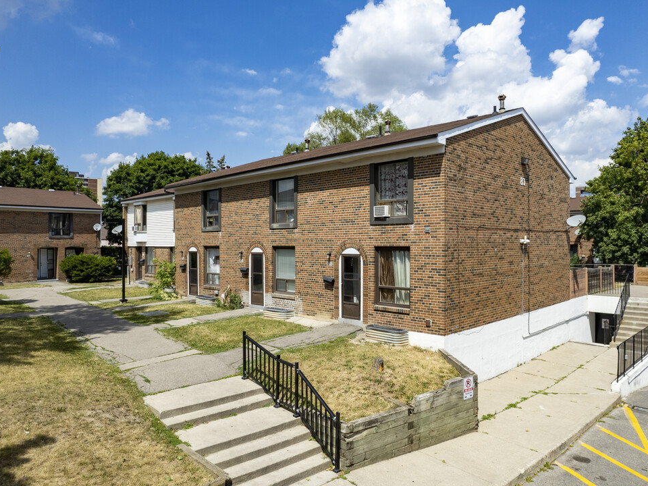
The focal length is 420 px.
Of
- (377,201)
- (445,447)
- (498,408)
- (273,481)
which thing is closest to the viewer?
(273,481)

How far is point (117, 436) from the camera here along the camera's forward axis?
6.69 meters

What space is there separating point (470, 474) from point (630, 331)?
14156 millimetres

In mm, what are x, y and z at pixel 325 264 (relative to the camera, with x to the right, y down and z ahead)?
(63, 721, 14035)

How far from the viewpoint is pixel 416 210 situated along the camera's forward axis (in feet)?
38.4

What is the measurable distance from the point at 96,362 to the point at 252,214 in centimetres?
841

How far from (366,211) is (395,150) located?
6.81 ft

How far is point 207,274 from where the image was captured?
64.8 feet

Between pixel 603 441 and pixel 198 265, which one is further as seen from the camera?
pixel 198 265

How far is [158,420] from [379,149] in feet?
27.9

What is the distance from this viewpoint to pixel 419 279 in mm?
11614

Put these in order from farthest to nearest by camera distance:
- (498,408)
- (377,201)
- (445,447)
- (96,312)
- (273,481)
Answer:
(96,312)
(377,201)
(498,408)
(445,447)
(273,481)

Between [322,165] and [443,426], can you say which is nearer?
[443,426]

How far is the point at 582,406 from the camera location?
10703mm

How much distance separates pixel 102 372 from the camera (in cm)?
931

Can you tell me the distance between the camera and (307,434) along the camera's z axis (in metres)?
7.60

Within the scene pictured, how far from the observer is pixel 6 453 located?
594 centimetres

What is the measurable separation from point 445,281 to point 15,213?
31.5 m

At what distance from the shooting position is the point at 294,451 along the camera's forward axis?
280 inches

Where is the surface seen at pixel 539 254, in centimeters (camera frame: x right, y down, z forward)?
(807, 44, 1565)

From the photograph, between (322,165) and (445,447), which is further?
(322,165)

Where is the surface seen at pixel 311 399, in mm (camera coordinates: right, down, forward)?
(-224, 2869, 7771)

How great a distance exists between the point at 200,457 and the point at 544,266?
14.1 meters
